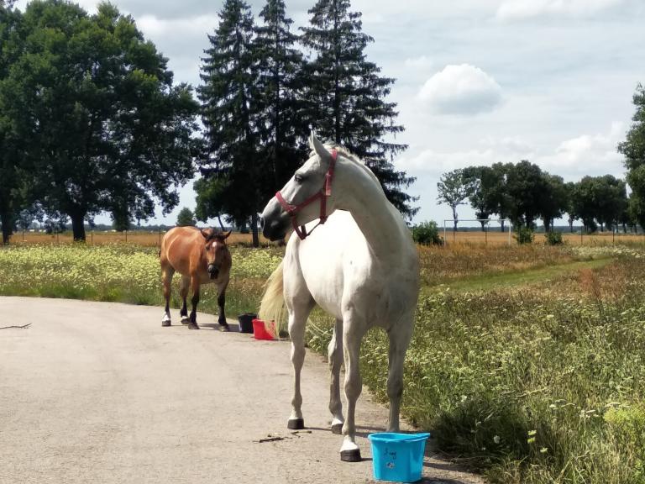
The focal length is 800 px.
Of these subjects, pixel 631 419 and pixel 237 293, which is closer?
pixel 631 419

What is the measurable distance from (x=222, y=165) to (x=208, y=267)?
136 ft

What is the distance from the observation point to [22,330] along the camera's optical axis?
14.3 m

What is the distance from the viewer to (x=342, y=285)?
6449 mm

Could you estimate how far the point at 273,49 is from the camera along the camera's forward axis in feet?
174

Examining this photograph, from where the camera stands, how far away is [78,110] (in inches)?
2030

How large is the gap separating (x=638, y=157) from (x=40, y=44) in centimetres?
4613

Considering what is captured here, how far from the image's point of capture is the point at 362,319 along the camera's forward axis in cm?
596

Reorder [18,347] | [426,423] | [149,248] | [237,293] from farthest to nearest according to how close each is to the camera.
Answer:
[149,248]
[237,293]
[18,347]
[426,423]

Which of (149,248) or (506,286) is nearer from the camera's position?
(506,286)

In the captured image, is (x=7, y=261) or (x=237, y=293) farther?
(x=7, y=261)

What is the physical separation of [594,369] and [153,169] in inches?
2058

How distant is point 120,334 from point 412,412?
7.71 metres

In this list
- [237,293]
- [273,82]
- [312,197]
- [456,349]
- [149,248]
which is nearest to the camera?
[312,197]

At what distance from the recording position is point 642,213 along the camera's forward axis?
64.6 meters

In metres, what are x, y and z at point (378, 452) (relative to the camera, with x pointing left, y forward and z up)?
(-0.37, 5.35, -1.41)

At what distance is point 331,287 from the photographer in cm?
661

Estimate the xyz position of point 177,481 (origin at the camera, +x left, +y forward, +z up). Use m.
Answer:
(0.99, 5.47, -1.64)

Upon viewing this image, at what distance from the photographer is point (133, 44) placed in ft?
188

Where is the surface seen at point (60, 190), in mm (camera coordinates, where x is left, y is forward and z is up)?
(16836, 51562, 3324)

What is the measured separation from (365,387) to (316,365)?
164 cm

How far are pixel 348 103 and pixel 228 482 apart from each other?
51210mm

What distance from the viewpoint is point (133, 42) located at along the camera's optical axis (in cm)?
5762
